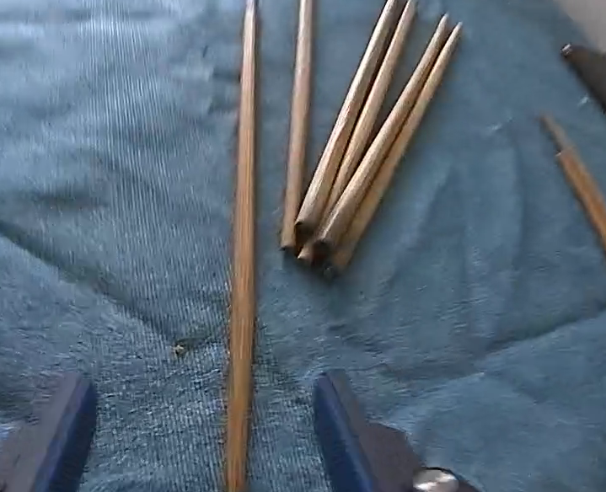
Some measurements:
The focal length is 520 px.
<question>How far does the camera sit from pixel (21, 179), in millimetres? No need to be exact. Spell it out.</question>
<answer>one hundred fifty-nine millimetres</answer>
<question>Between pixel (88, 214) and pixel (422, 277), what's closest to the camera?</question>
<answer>pixel (88, 214)</answer>
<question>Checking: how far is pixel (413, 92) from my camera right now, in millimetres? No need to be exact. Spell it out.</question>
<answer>two hundred forty-nine millimetres</answer>
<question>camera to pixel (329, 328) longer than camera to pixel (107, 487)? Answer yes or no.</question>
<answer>yes</answer>
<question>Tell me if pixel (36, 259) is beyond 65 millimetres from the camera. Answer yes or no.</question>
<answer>yes</answer>
